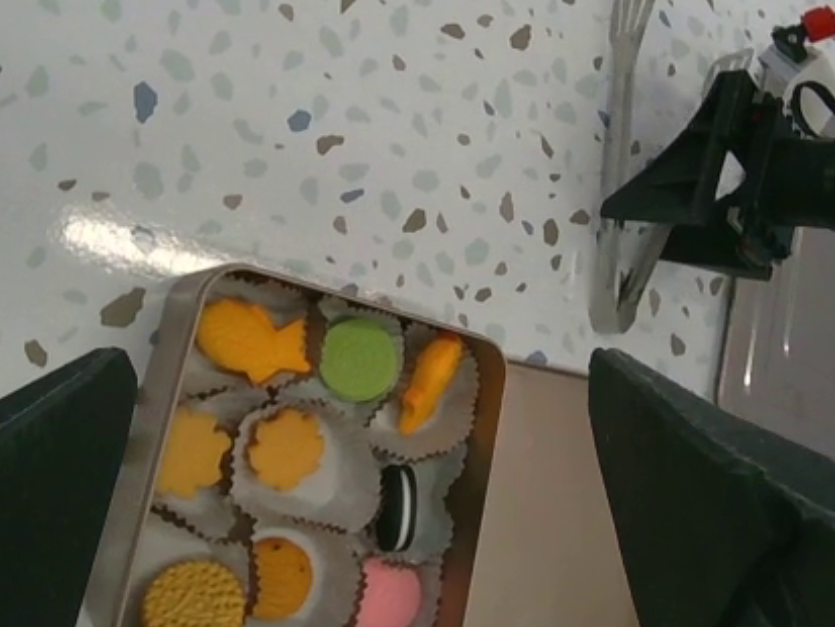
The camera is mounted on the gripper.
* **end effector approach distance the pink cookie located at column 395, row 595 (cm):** 5.8
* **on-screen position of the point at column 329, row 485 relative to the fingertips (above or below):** below
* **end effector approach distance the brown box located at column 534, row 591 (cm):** 8.4
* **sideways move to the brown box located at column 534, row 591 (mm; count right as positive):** 95
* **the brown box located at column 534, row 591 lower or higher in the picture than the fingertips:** lower
